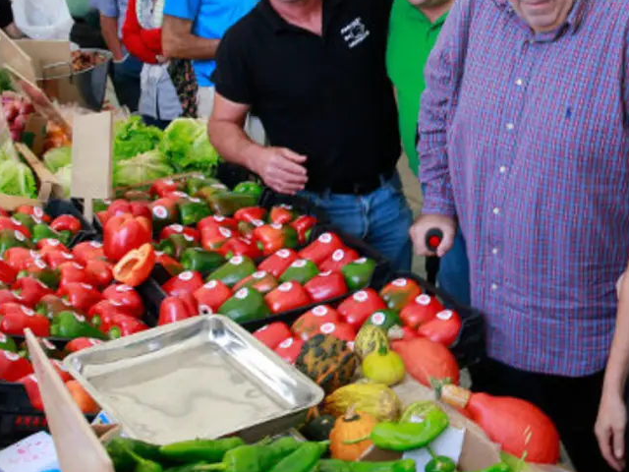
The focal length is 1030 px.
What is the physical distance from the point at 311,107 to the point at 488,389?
3.81 feet

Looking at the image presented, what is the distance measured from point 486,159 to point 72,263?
1.33 m

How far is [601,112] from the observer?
2479 mm

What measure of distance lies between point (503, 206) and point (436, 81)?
1.68ft

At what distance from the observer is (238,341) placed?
2491mm

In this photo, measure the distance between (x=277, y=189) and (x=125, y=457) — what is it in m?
1.75

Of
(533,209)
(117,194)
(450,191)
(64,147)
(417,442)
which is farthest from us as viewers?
(64,147)

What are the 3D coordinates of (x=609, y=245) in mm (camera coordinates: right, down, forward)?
(747, 24, 2592)

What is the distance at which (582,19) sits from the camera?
2.52 metres

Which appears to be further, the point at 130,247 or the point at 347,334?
the point at 130,247

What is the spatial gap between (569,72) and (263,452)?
126cm

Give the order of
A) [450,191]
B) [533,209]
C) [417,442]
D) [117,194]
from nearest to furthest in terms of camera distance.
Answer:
[417,442] → [533,209] → [450,191] → [117,194]

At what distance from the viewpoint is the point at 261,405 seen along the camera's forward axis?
2217 millimetres

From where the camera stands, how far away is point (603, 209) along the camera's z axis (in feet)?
8.37

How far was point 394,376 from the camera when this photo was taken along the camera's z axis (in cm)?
242

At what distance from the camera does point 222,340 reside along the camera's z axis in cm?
251

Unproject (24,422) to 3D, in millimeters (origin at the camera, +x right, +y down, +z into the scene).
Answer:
(-689, 441, 2446)

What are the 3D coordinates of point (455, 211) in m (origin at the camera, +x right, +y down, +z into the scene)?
(0.43, -0.07, 3.11)

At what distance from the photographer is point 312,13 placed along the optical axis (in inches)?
137

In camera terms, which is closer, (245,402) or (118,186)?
(245,402)

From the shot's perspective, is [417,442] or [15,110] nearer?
[417,442]

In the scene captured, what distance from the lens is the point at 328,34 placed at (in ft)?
11.3

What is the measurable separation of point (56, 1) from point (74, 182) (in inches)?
114
